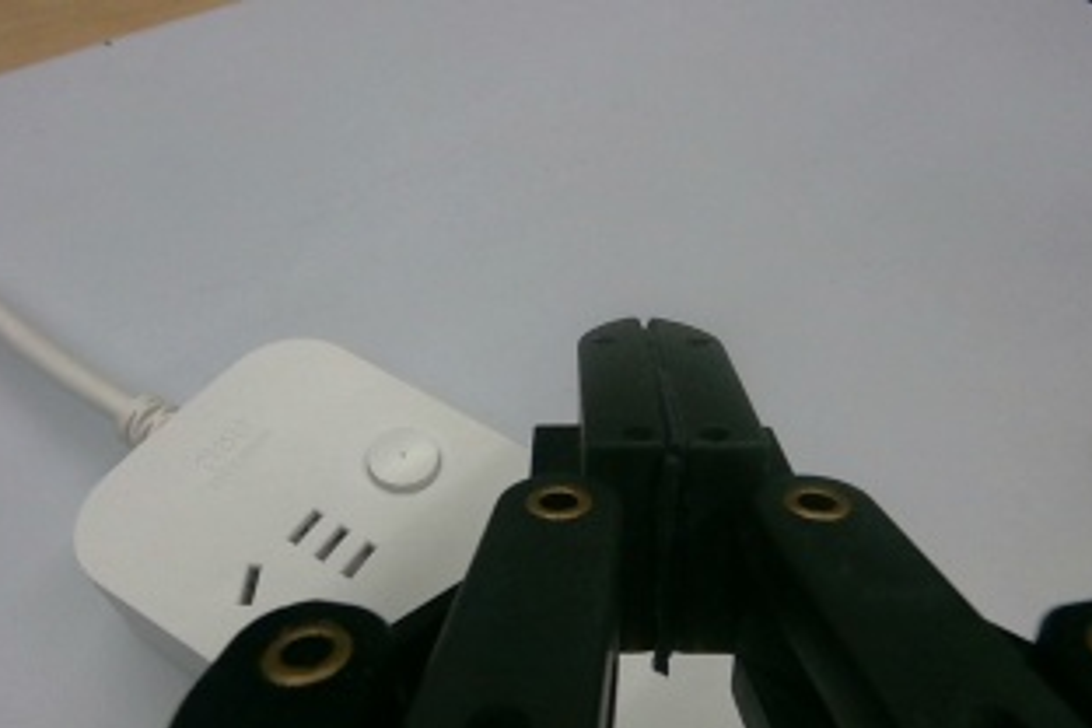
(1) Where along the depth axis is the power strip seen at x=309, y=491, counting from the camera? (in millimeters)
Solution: 149 mm
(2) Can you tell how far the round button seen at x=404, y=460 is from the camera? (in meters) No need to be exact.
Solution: 0.15 m
